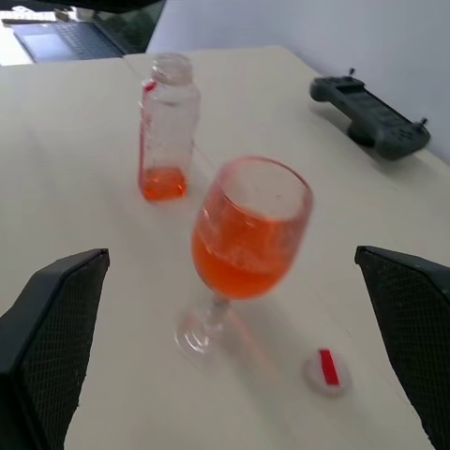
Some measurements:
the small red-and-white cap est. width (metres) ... 0.04
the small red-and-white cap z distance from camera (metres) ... 0.30
